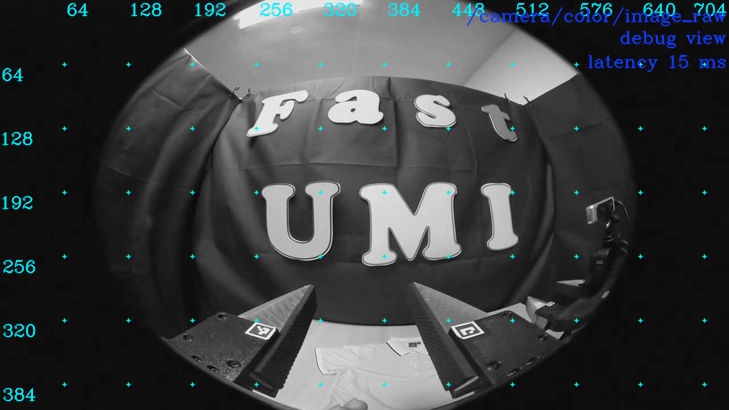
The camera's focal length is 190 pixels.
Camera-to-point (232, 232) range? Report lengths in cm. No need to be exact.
~59 cm.
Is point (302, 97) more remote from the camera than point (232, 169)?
Yes.
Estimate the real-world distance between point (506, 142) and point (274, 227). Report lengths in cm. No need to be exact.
~102 cm.
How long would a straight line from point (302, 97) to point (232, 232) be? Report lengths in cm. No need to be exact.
~80 cm.
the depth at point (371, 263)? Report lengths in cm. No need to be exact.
~55 cm.
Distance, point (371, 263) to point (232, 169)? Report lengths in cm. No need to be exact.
~72 cm.
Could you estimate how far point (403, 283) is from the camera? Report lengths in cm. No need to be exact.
~54 cm.
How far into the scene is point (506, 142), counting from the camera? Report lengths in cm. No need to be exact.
~57 cm.
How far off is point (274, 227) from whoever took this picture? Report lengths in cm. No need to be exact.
~58 cm.
